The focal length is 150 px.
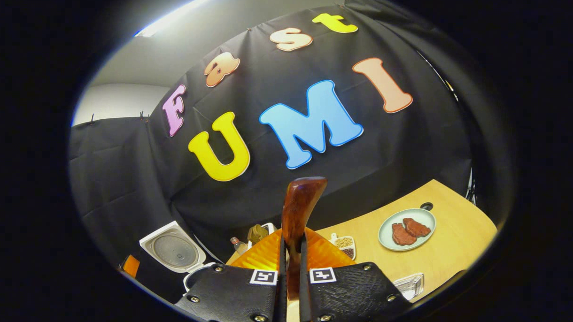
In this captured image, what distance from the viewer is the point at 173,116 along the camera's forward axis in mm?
776

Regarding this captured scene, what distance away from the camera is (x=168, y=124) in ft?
2.606

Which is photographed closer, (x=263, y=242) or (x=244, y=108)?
(x=263, y=242)

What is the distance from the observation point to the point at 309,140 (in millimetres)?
604

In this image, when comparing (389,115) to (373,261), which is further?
(389,115)

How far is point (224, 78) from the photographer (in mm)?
637

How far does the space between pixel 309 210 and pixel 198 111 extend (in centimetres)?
86.7

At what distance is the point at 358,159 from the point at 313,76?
449 mm

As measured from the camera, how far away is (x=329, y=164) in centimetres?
60.0

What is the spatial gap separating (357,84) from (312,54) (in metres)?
0.268

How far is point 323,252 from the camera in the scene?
8.8 cm

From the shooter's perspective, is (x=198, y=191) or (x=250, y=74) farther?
(x=198, y=191)

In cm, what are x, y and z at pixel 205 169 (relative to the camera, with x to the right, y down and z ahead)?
(-43.5, 5.0, 72.2)

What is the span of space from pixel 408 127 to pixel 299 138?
1.608 feet

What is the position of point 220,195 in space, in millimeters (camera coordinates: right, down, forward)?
(-355, 206, 731)

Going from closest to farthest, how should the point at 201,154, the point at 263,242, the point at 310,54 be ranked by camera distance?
1. the point at 263,242
2. the point at 310,54
3. the point at 201,154

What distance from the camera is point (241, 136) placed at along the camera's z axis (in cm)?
66.1

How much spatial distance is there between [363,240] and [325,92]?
68.7 cm

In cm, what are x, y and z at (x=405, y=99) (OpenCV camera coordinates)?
(51.8, -31.4, 45.2)

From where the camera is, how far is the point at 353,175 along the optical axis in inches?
22.90

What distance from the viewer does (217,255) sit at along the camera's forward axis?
2.756 feet

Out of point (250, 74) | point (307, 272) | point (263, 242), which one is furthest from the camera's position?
point (250, 74)

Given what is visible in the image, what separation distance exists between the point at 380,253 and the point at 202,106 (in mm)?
1095
